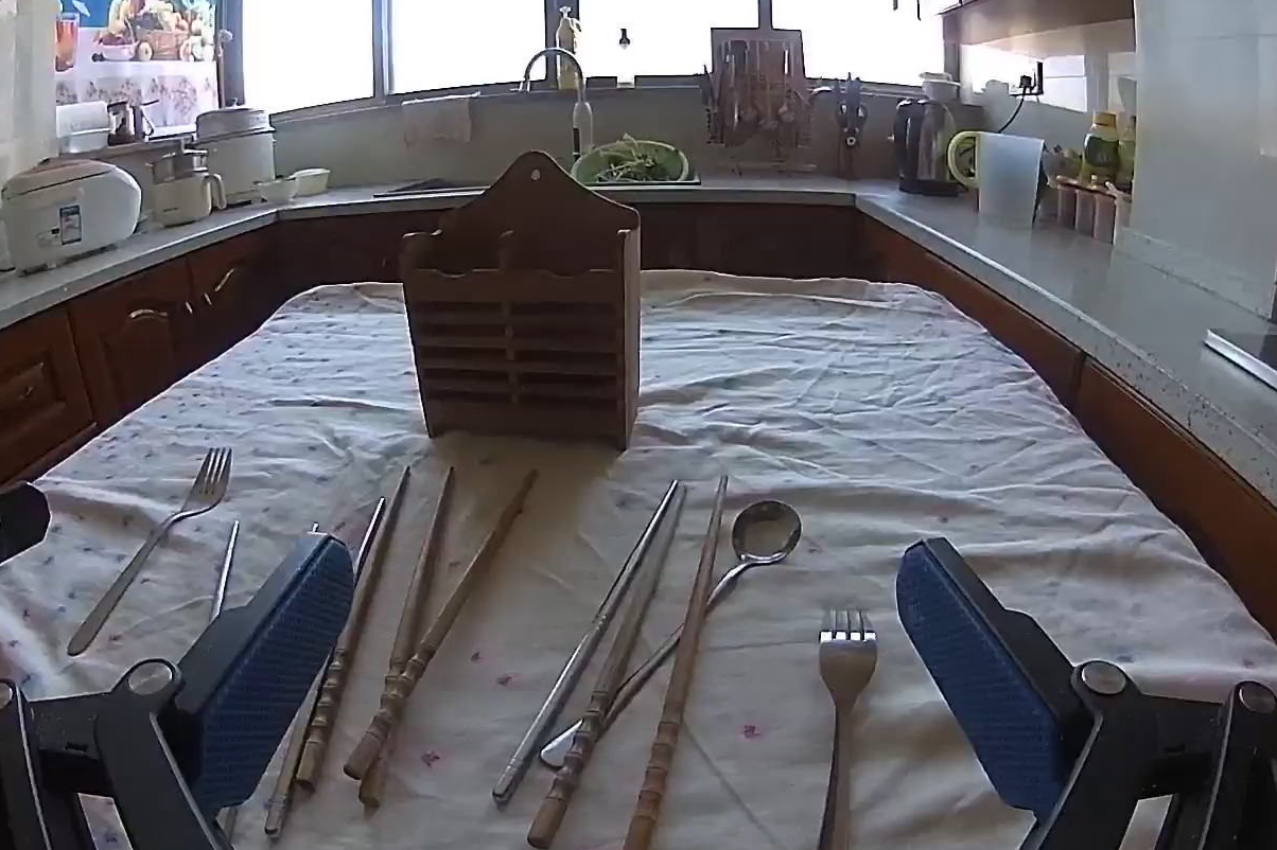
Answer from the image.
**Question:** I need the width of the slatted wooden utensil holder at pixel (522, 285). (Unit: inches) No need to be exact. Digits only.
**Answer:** 6

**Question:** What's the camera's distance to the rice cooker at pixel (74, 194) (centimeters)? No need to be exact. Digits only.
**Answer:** 96

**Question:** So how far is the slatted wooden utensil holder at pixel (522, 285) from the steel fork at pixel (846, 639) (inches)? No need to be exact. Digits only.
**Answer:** 11

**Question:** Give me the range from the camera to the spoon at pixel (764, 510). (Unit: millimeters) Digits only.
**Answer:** 333

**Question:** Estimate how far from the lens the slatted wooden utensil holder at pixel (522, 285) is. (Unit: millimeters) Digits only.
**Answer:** 394

